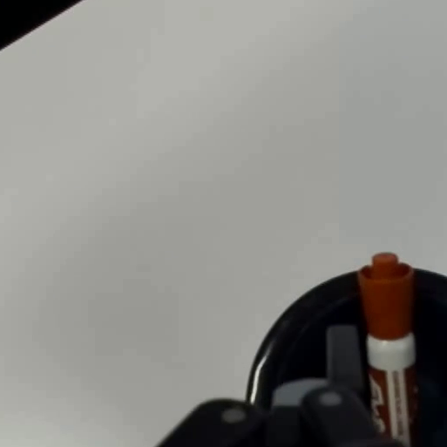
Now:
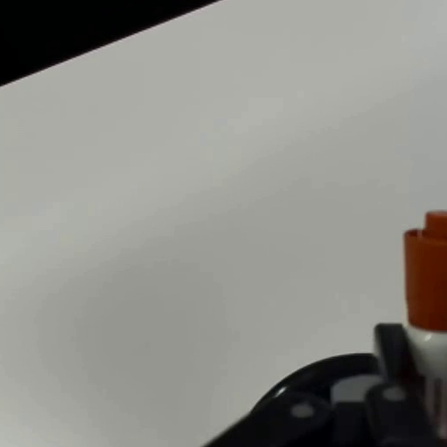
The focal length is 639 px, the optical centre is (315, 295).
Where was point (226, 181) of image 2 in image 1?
[206, 149]
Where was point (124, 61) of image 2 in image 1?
[71, 37]
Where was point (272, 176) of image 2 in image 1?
[252, 136]
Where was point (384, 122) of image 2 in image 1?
[357, 60]
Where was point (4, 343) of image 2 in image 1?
[10, 356]
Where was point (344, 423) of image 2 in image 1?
on the gripper
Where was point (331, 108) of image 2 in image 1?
[299, 54]
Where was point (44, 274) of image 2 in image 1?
[36, 277]
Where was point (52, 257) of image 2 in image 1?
[41, 258]
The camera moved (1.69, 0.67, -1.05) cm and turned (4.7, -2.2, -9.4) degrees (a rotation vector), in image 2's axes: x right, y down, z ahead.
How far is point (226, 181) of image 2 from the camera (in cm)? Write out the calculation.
In image 1: (206, 149)
Lens distortion: small
Corrected for the turn = (206, 149) rotated by (-4.7, 2.2, 9.4) degrees = (253, 190)
Parallax in x = 253 - 226 = 27 px
Pixels from centre = 253 - 315 = -62 px
Depth = (focal length * move right - pixels from centre * move ahead) / parallax = (639 * 1.69 - (-62) * (-1.05)) / 27 = (1079.91 - 65.1) / 27 = 1014.81 / 27 = 37.6 cm
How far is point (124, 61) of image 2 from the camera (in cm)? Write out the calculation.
In image 1: (71, 37)
Lens distortion: small
Corrected for the turn = (71, 37) rotated by (-4.7, 2.2, 9.4) degrees = (145, 66)
Parallax in x = 145 - 124 = 21 px
Pixels from centre = 145 - 315 = -170 px
Depth = (focal length * move right - pixels from centre * move ahead) / parallax = (639 * 1.69 - (-170) * (-1.05)) / 21 = (1079.91 - 178.5) / 21 = 901.41 / 21 = 42.9 cm
